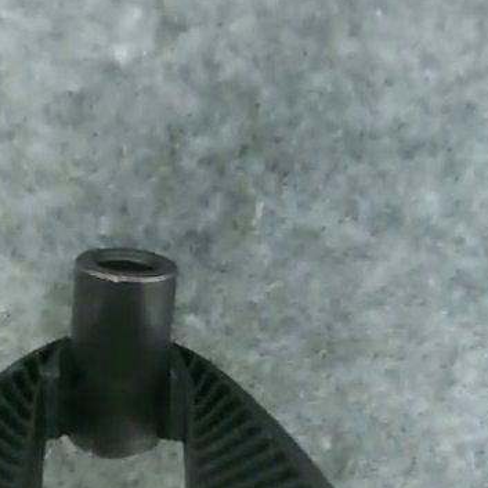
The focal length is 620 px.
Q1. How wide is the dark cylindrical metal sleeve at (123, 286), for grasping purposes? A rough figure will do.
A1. 18 millimeters

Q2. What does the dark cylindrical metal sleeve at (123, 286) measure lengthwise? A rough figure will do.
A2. 39 millimeters

